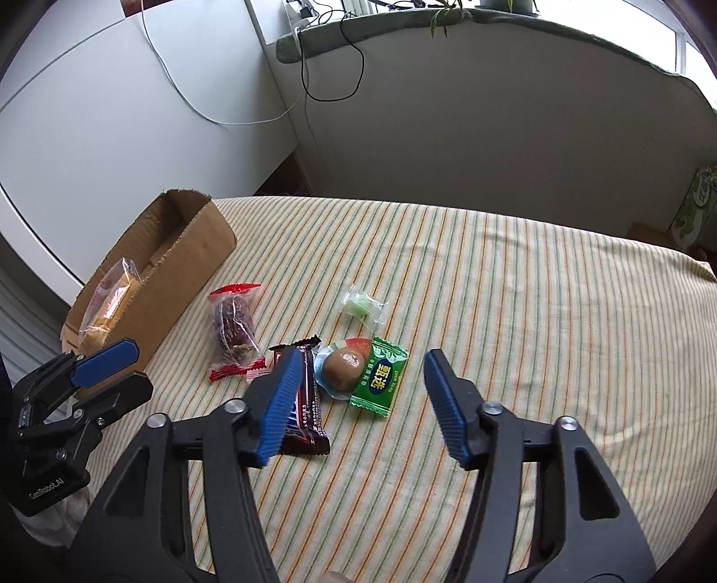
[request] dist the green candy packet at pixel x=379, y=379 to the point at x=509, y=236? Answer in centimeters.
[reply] 15.8
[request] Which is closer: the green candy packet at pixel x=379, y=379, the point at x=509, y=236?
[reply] green candy packet at pixel x=379, y=379
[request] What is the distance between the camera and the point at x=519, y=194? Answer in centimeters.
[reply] 55.3
